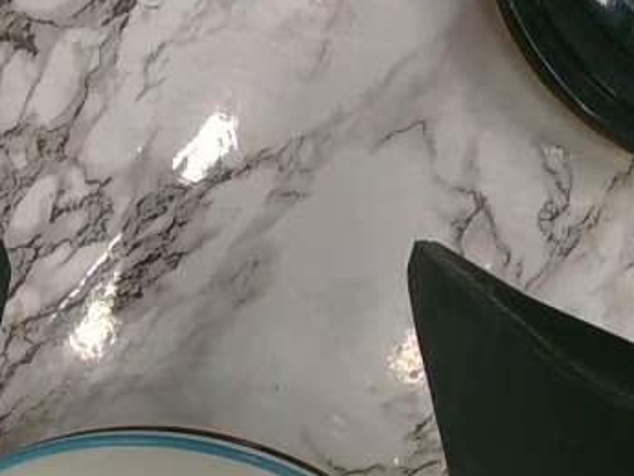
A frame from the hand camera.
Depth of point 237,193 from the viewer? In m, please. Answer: 0.22m
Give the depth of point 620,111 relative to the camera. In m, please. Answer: 0.21m
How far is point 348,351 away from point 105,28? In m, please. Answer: 0.13m
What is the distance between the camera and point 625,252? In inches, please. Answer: 9in
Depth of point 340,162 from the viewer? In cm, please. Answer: 22cm
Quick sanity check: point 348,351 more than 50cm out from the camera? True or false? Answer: False
